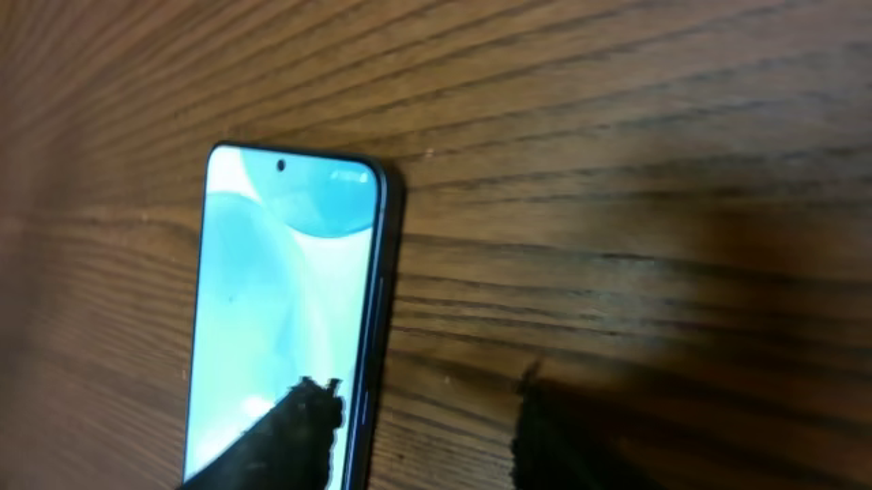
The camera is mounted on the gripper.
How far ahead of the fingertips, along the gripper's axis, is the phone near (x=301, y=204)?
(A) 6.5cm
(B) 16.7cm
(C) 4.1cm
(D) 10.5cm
(C) 4.1cm
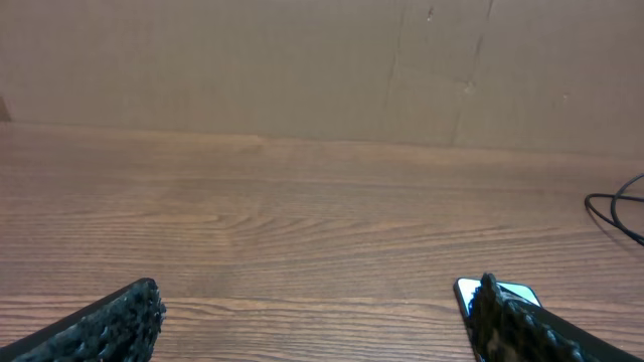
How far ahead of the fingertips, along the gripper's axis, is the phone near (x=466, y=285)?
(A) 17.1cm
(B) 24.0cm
(A) 17.1cm
